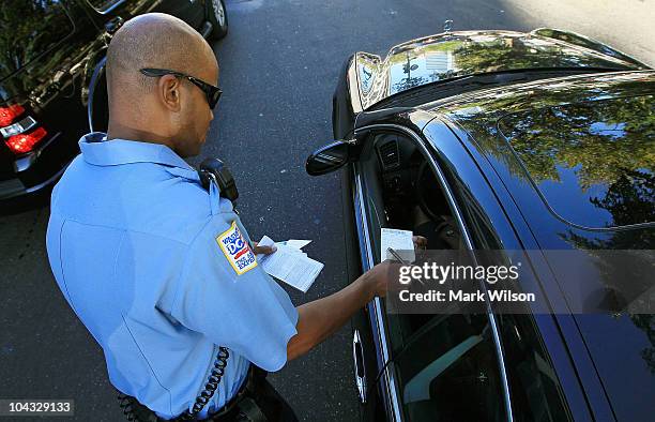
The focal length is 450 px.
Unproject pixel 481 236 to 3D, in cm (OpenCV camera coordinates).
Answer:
(43, 7, 126)

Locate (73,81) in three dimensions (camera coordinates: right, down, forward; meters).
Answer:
(-1.77, -0.90, 3.13)

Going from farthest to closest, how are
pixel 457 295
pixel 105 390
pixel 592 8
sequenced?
pixel 592 8 > pixel 105 390 > pixel 457 295

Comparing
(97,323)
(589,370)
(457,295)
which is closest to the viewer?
(589,370)

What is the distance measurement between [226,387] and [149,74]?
944mm

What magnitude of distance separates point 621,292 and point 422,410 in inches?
27.2

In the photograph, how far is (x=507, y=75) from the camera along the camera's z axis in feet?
8.74

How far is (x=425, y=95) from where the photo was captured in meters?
2.63

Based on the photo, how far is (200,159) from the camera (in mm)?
4039

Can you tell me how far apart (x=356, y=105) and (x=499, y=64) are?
2.98 ft

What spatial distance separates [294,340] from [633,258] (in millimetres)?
895

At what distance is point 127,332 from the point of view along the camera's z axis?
1103 mm

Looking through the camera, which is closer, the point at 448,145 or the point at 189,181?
the point at 189,181

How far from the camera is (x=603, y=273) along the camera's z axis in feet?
3.51

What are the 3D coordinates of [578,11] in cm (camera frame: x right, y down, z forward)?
(323, -257, 578)

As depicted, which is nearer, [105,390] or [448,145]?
[448,145]

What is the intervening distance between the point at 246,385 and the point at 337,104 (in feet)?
7.61

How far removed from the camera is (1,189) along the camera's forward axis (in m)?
2.98

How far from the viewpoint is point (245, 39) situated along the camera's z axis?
564 centimetres

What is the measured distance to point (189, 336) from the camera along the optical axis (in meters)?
1.16

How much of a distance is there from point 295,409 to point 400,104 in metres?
1.79

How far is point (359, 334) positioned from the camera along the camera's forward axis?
6.08 feet

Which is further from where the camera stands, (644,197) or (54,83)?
(54,83)
